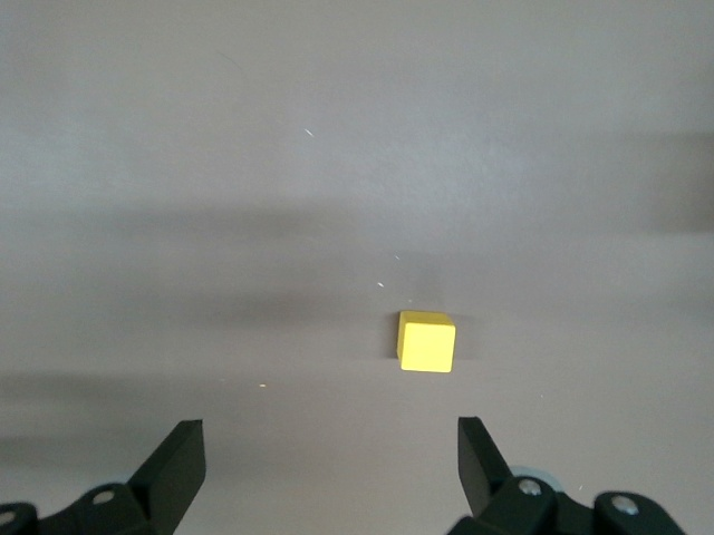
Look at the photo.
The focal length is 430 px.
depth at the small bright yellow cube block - 41.6 cm
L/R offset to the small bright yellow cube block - Right 7.9 cm
